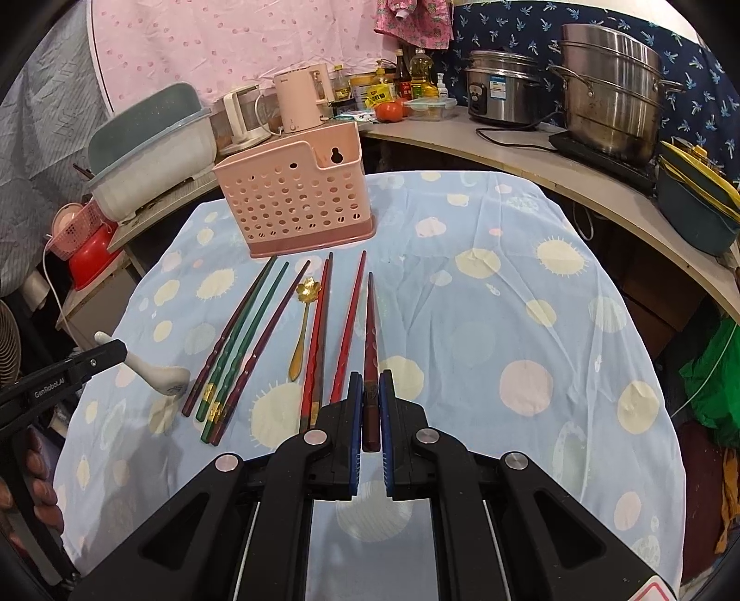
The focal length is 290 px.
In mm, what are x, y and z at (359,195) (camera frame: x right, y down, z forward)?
(-16, -142, 332)

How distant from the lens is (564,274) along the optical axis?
0.879 feet

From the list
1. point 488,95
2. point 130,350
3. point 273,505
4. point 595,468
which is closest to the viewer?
point 273,505

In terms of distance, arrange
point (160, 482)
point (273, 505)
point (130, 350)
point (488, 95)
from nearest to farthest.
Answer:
point (273, 505) → point (160, 482) → point (130, 350) → point (488, 95)

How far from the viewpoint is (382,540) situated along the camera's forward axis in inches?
5.58

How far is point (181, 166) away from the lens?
1.886 feet

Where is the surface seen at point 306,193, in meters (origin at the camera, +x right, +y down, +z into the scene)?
(-0.079, -0.143, 0.320)

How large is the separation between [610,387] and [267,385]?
0.992ft

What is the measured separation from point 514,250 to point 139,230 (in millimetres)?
766

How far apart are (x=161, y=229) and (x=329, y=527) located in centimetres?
80.1

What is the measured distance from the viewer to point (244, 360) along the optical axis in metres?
0.26

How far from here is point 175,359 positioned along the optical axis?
0.906 ft

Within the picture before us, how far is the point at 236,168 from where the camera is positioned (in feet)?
0.95

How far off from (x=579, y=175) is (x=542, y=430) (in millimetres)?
527

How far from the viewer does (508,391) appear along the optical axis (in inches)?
7.91

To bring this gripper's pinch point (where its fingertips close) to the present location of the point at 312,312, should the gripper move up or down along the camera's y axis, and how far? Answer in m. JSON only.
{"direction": "up", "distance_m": 0.035}

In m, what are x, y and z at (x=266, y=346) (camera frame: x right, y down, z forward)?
(-0.105, 0.035, 0.271)

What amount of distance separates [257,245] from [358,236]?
146mm

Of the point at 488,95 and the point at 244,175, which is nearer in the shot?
the point at 244,175

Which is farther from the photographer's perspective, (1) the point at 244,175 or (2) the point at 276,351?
(1) the point at 244,175

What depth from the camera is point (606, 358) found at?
19.1 centimetres

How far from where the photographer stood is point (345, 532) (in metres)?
0.15

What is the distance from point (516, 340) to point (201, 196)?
0.74 m

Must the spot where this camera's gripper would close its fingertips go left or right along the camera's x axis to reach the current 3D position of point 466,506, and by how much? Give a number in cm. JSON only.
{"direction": "right", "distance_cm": 1.9}

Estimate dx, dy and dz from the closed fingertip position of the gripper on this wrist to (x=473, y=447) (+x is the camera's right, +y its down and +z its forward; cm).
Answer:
(7.1, 6.0, 4.9)

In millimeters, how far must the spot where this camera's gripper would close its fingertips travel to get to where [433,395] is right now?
99

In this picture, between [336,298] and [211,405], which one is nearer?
[211,405]
